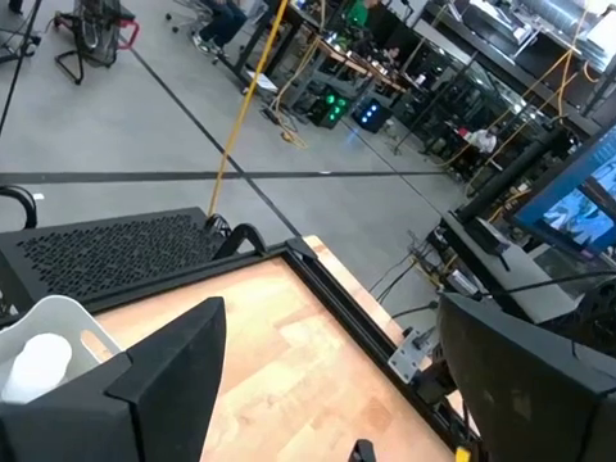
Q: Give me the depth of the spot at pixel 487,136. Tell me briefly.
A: The spot at pixel 487,136 sits about 4.86m away.
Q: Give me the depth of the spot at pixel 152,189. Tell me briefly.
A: The spot at pixel 152,189 sits about 2.19m away.
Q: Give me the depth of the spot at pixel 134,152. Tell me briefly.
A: The spot at pixel 134,152 sits about 2.34m away.
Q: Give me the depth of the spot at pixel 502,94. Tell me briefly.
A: The spot at pixel 502,94 sits about 4.80m away.
